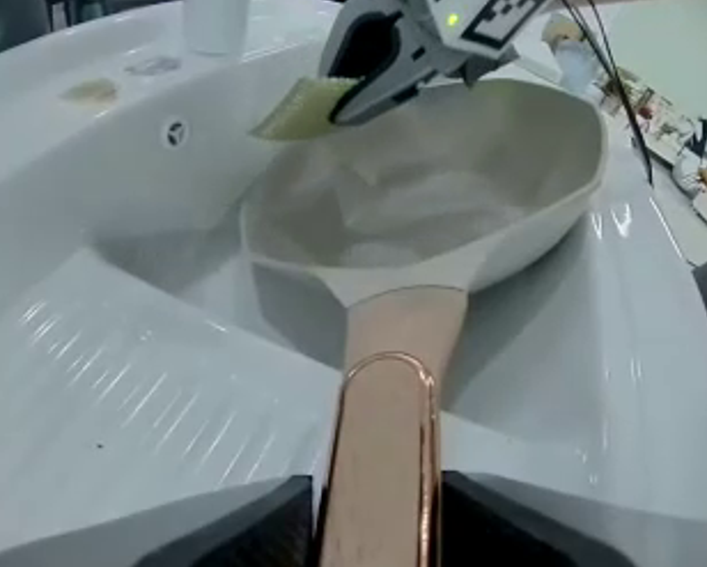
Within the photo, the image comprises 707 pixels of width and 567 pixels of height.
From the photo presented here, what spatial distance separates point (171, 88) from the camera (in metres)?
0.208

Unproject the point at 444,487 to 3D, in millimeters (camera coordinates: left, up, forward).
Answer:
(-24, -56, 84)

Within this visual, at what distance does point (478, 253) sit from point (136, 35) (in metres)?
0.314

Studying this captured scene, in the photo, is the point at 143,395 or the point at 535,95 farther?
the point at 535,95

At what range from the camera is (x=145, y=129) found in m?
0.202

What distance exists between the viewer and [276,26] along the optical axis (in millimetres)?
326

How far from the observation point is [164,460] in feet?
0.346

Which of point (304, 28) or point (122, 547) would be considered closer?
point (122, 547)

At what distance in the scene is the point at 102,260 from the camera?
0.172 meters

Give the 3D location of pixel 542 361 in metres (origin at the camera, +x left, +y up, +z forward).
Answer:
(-0.098, -0.040, 0.161)

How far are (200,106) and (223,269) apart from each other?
0.421 feet

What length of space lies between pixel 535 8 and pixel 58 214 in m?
0.310

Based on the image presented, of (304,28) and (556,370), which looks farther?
(304,28)

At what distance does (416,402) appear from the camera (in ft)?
0.315

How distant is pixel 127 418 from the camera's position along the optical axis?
4.49 inches

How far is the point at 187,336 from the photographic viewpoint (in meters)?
0.143

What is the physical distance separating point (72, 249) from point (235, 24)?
0.209 metres

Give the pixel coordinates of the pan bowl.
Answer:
[423, 200]
